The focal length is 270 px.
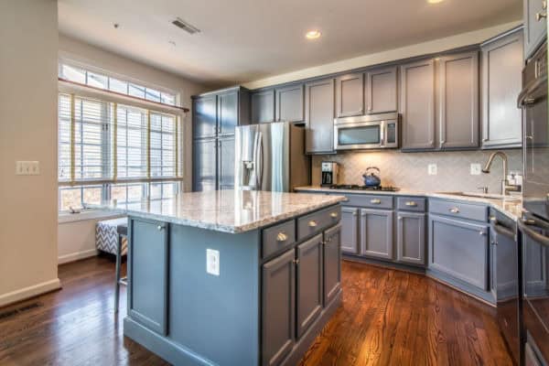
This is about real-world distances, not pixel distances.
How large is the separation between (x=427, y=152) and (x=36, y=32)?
13.9 feet

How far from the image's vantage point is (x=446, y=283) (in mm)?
2697

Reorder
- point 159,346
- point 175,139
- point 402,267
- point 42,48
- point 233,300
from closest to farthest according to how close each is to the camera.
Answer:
point 233,300, point 159,346, point 42,48, point 402,267, point 175,139

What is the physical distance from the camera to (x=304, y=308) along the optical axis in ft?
5.49

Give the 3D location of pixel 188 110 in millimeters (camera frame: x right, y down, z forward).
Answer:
(-1497, -1259, 4664)

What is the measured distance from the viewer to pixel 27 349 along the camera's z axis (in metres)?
1.68

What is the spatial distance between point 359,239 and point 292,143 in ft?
5.07

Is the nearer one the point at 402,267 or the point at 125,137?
the point at 402,267

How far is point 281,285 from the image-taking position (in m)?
1.43

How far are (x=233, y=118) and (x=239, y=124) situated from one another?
160 mm

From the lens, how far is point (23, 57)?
2.34 meters

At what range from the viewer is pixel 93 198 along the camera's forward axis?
11.7ft

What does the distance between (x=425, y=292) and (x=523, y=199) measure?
1531 mm

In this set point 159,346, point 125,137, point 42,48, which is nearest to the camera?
point 159,346

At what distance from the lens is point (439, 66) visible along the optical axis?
301cm

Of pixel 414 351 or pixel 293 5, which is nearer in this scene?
pixel 414 351

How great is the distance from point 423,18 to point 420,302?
9.08ft

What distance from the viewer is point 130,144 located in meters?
3.89

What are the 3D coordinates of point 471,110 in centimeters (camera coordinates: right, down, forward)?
(208, -77, 284)

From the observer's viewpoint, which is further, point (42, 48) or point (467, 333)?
point (42, 48)

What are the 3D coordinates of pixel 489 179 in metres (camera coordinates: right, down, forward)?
(2.38, -0.04, 2.99)

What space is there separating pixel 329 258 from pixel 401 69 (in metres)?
2.52

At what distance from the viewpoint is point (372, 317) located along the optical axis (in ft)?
6.86
